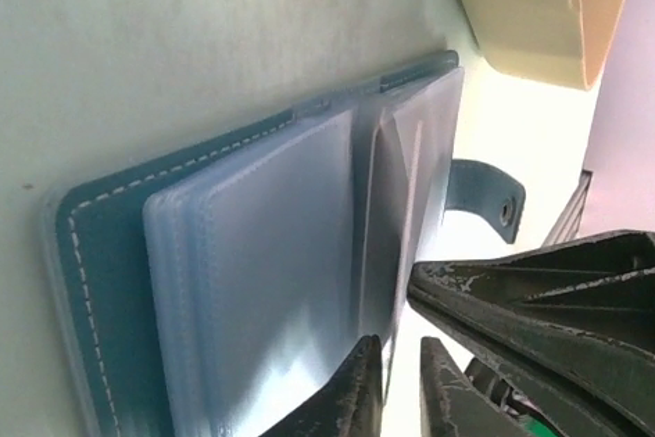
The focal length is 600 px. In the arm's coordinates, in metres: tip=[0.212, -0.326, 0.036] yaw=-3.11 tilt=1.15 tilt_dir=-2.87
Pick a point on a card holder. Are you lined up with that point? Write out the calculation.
Card holder: at (113, 297)
Going straight down, the gripper lands at: (322, 323)
Gap right in the picture ≈ -0.050 m
Gap up in the picture ≈ 0.045 m
Picture right, in the arm's axes = (cos(yaw), sin(yaw)) = (cos(-3.11), sin(-3.11)) = (-1.000, -0.032)
Picture up, in the arm's axes = (-sin(yaw), cos(yaw)) = (0.032, -1.000)
Move = gap right × picture right + gap up × picture up = -0.050 × (-1.000, -0.032) + 0.045 × (0.032, -1.000) = (0.051, -0.043) m
New position = tip + move = (0.212, -0.326) + (0.051, -0.043) = (0.263, -0.369) m
Length of the move = √(0.051² + (-0.043)²) = 0.067 m
Lined up (within 0.02 m)? 0.067 ≥ 0.02, so no
